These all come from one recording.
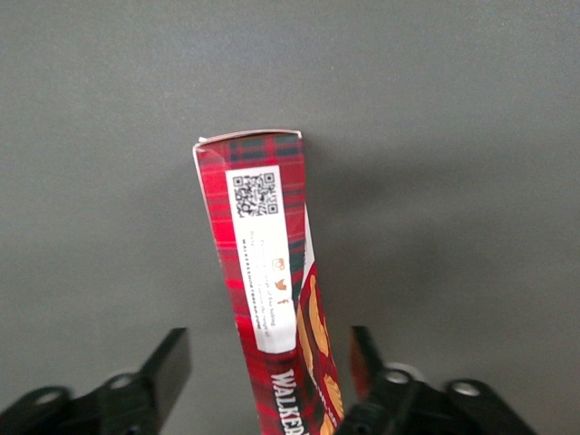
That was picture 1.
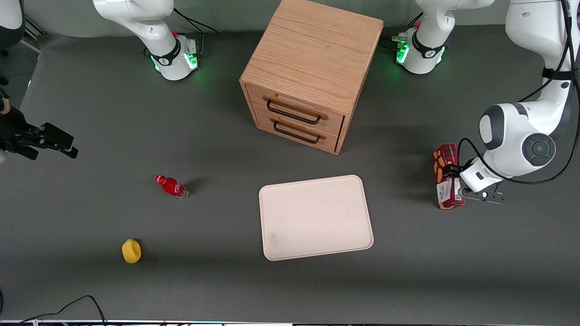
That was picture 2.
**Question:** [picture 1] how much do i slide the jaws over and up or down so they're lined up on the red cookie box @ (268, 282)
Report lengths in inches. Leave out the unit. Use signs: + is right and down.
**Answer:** [+0.1, -1.4]

